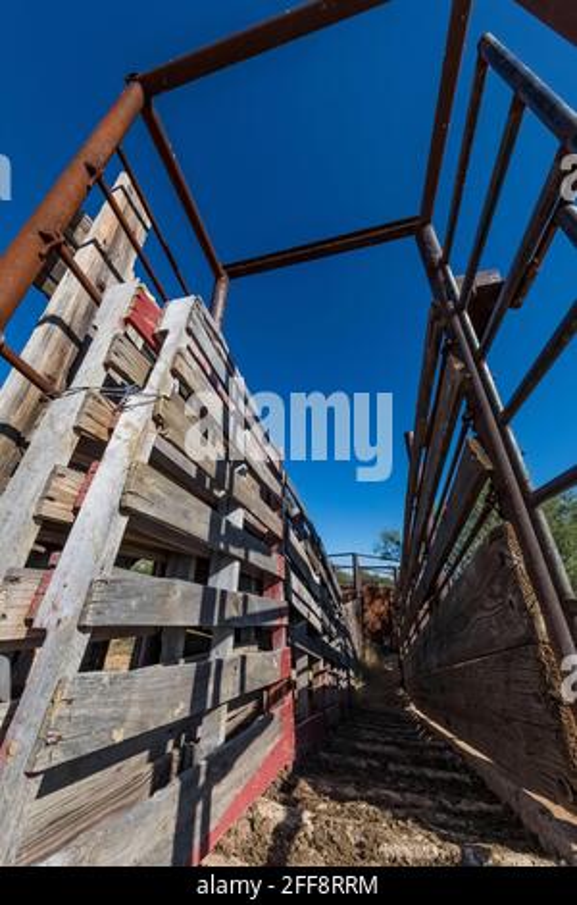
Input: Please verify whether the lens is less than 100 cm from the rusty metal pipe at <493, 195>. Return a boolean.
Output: false
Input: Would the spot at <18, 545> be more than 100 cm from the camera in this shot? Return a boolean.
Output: true
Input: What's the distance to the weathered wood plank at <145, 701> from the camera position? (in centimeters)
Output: ~137.9 cm
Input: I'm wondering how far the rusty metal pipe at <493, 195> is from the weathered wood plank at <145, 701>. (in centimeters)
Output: ~214.8 cm
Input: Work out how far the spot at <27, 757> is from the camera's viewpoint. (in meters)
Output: ~1.093 m
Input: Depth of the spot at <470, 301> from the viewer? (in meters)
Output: ~2.294 m
